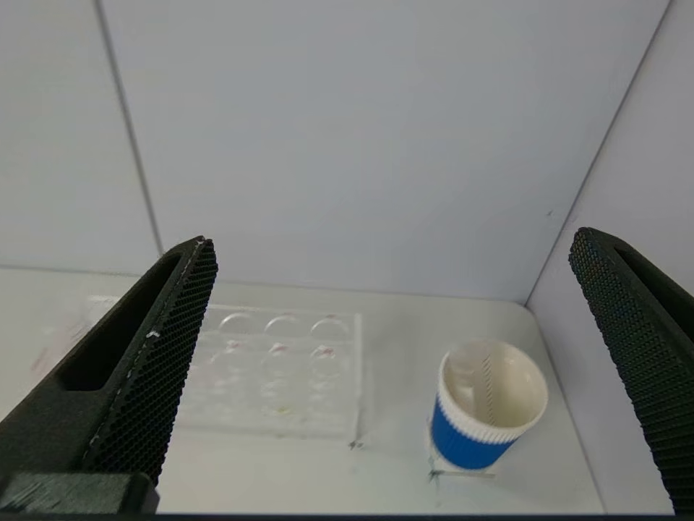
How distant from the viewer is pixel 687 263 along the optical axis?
0.958 feet

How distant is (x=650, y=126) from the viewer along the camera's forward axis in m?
0.337

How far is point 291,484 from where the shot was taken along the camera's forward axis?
0.358m

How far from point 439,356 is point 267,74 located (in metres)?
0.298

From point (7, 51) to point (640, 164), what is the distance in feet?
1.585

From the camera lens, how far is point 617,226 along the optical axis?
0.369 metres

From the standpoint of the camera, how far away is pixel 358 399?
16.16 inches

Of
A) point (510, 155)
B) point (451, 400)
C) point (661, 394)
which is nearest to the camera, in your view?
point (661, 394)

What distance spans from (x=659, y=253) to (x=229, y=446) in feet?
1.155

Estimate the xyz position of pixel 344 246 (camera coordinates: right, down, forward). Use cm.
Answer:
(-0.2, -1.4, 47.8)

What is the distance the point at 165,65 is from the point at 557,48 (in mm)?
297

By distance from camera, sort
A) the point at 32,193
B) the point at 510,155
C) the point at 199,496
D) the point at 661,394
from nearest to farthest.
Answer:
the point at 661,394 → the point at 199,496 → the point at 510,155 → the point at 32,193

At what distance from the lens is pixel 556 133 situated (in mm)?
392

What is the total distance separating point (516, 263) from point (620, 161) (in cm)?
15.0

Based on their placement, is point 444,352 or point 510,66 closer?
point 510,66

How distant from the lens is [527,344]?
0.481m

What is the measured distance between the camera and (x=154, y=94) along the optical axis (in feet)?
1.242

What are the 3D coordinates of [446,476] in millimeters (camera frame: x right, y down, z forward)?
(80, 173, 371)

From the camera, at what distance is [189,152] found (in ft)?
1.354

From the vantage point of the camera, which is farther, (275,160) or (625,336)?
(275,160)

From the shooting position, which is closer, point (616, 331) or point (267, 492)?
point (616, 331)

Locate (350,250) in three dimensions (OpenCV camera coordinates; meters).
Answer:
(0.004, -0.011, 0.482)

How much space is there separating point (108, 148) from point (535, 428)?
44.8 cm
